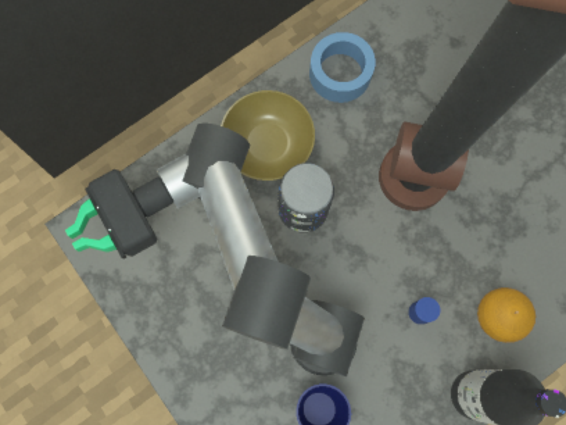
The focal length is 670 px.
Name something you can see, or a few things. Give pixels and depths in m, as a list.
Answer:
- cup (323,413): 1.052 m
- bowl (271,132): 1.158 m

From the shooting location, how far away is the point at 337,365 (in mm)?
913

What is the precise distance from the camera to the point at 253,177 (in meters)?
1.101

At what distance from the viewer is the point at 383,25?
47.77 inches

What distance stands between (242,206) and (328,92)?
1.318ft

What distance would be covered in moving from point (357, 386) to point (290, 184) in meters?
0.339

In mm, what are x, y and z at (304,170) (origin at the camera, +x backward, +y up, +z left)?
(-1011, 64, -31)

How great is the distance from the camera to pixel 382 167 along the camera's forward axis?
1.118 meters

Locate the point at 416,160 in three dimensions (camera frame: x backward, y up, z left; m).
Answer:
(-0.982, 0.075, -0.192)

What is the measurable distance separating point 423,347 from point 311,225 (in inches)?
10.39

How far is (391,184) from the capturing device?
110.8cm

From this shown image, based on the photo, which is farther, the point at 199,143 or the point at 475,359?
the point at 475,359

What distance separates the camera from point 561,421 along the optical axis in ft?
5.597

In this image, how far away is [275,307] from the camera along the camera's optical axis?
73.2 cm

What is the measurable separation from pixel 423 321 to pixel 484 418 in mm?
167

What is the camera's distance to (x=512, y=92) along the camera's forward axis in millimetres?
668
